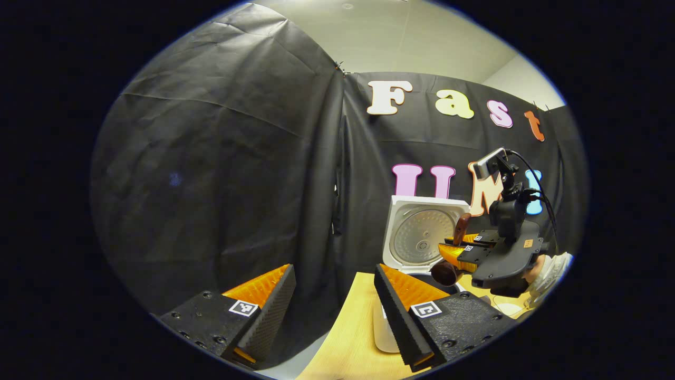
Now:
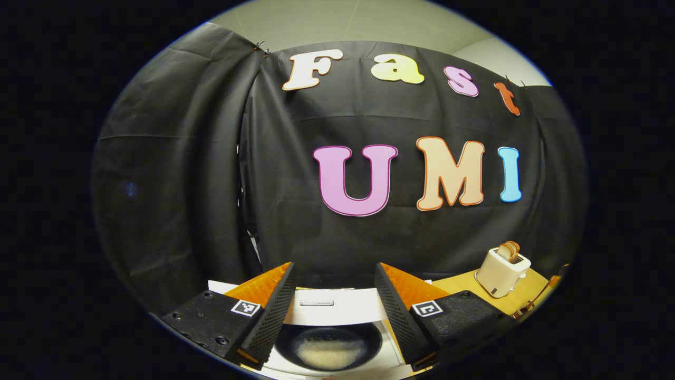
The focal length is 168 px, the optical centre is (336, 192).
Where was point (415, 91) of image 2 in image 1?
[467, 125]
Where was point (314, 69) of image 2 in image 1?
[391, 99]
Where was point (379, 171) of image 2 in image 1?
[442, 185]
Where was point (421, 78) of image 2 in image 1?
[471, 113]
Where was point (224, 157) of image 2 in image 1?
[327, 161]
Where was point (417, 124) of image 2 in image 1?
[469, 152]
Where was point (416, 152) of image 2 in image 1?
[468, 173]
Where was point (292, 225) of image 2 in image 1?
[374, 222]
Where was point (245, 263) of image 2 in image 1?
[327, 252]
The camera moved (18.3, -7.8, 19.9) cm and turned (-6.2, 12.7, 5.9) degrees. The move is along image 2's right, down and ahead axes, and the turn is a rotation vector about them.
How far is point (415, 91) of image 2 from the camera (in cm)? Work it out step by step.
In image 1: (467, 125)
Lens distortion: too large to triangulate
Depth by eye ≈ 50.3 cm
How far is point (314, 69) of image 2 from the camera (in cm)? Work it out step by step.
In image 1: (391, 99)
Lens distortion: too large to triangulate
Depth by eye ≈ 59.5 cm
